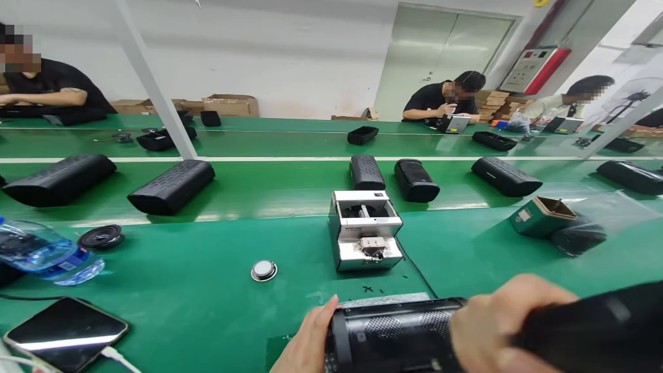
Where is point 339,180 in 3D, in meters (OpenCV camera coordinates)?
(0.032, -0.030, 0.798)

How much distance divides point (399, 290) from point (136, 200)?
0.682m

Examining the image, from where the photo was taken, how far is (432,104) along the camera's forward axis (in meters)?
1.816

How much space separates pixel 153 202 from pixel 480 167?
1.191 meters

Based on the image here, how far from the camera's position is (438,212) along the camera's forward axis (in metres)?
0.715

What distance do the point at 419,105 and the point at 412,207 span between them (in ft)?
5.399

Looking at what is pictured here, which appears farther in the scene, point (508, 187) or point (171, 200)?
point (508, 187)

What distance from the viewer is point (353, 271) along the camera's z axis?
1.488 ft

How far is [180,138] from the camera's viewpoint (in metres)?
0.752

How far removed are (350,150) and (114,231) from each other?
41.31 inches

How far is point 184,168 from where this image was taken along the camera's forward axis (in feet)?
2.019

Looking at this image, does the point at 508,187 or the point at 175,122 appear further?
the point at 508,187

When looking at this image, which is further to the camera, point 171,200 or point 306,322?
point 171,200

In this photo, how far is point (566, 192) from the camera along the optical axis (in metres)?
0.858

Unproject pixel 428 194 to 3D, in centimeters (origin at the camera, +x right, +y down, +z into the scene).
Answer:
(31.2, 3.3, 66.1)

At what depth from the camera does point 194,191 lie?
630 mm

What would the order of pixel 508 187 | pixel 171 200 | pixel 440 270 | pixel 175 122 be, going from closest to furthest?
1. pixel 440 270
2. pixel 171 200
3. pixel 175 122
4. pixel 508 187

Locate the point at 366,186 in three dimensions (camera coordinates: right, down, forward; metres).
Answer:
(0.106, -0.001, 0.625)

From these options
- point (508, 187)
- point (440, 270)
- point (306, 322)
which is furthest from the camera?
point (508, 187)

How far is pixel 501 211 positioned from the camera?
715 millimetres

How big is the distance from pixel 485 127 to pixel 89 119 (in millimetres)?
2898

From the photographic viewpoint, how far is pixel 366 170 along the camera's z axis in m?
0.675

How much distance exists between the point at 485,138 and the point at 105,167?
198.3 cm
